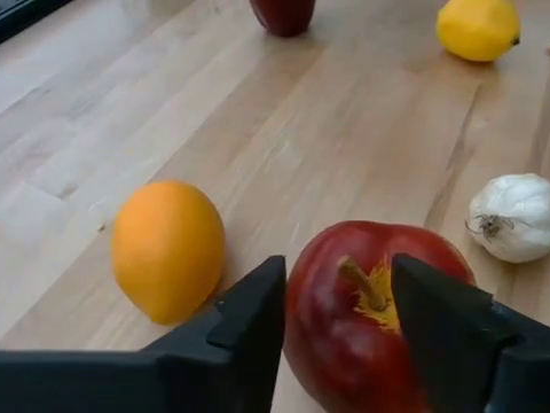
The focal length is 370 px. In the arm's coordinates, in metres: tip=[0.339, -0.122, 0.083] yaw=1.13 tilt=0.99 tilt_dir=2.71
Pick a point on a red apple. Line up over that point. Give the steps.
Red apple: at (346, 349)
Going straight down, the gripper lands at: (334, 290)
Gap right in the image ≈ 0.003 m
Gap up in the image ≈ -0.018 m
Image right, in the arm's axes = (cos(yaw), sin(yaw)) = (cos(1.13), sin(1.13)) = (0.427, 0.904)
Image up, in the arm's axes = (-sin(yaw), cos(yaw)) = (-0.904, 0.427)
Move = gap right × image right + gap up × image up = 0.003 × (0.427, 0.904) + (-0.018) × (-0.904, 0.427) = (0.018, -0.005) m
Target = tip + move = (0.339, -0.122) + (0.018, -0.005) = (0.357, -0.127) m
Distance to move = √(0.018² + (-0.005)²) = 0.019 m
Lined up to begin with (within 0.02 m)? 0.019 < 0.02, so yes
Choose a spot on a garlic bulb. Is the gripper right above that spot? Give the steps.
Garlic bulb: at (524, 217)
Going straight down, the gripper lands at: (334, 290)
Gap right in the image ≈ 0.095 m
Gap up in the image ≈ 0.052 m
Image right, in the arm's axes = (cos(yaw), sin(yaw)) = (cos(1.13), sin(1.13)) = (0.427, 0.904)
Image up, in the arm's axes = (-sin(yaw), cos(yaw)) = (-0.904, 0.427)
Move = gap right × image right + gap up × image up = 0.095 × (0.427, 0.904) + 0.052 × (-0.904, 0.427) = (-0.006, 0.108) m
Target = tip + move = (0.339, -0.122) + (-0.006, 0.108) = (0.333, -0.014) m
Distance to move = √((-0.006)² + 0.108²) = 0.108 m
Lined up (within 0.02 m)? 0.108 ≥ 0.02, so no
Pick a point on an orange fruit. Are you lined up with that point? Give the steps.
Orange fruit: at (167, 241)
Going straight down, the gripper lands at: (334, 290)
Gap right in the image ≈ -0.075 m
Gap up in the image ≈ 0.043 m
Image right, in the arm's axes = (cos(yaw), sin(yaw)) = (cos(1.13), sin(1.13)) = (0.427, 0.904)
Image up, in the arm's axes = (-sin(yaw), cos(yaw)) = (-0.904, 0.427)
Move = gap right × image right + gap up × image up = -0.075 × (0.427, 0.904) + 0.043 × (-0.904, 0.427) = (-0.071, -0.049) m
Target = tip + move = (0.339, -0.122) + (-0.071, -0.049) = (0.268, -0.171) m
Distance to move = √((-0.071)² + (-0.049)²) = 0.086 m
Lined up (within 0.02 m)? 0.086 ≥ 0.02, so no
